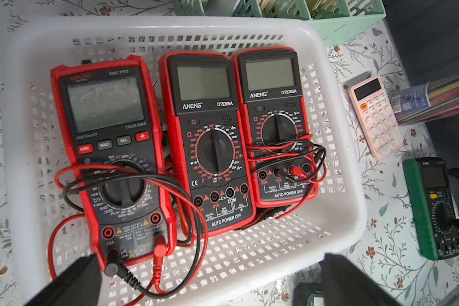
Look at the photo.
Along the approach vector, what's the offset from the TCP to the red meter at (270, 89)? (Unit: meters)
0.225 meters

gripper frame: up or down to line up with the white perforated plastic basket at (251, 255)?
down

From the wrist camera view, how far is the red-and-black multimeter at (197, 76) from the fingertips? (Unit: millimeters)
196 millimeters

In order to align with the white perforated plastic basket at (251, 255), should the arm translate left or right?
right

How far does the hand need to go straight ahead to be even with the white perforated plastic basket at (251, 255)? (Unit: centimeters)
11.3 centimeters

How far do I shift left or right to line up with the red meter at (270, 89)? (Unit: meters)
right by 0.078 meters

